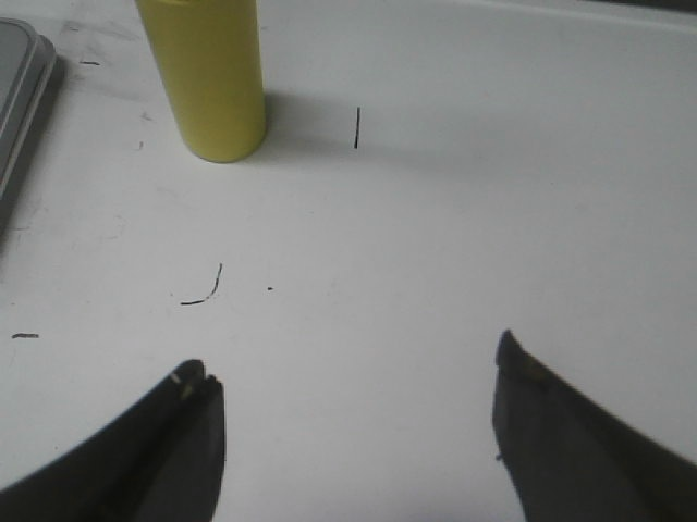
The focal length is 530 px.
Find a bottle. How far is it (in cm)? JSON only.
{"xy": [204, 40], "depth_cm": 28.5}
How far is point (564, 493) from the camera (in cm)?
8.3
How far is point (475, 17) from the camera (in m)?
0.47
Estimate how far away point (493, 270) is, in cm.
37.2
